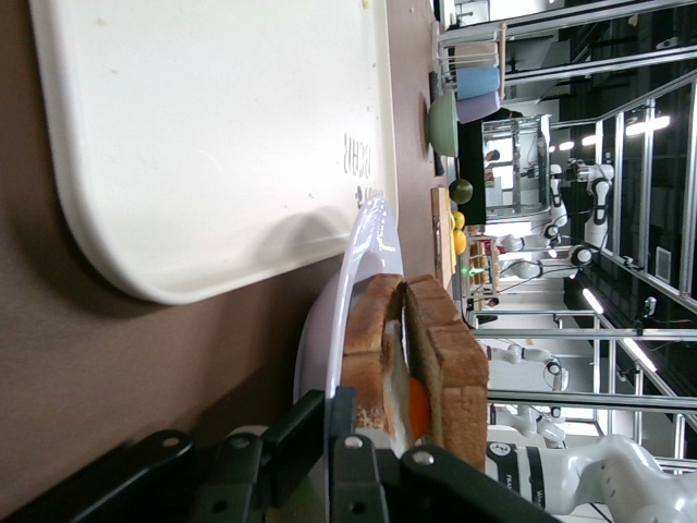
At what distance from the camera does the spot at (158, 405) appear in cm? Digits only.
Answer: 12.8
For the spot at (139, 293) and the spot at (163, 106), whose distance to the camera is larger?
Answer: spot at (163, 106)
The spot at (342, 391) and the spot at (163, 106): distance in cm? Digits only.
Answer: 11.3
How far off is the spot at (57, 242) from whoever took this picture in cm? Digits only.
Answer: 9.9
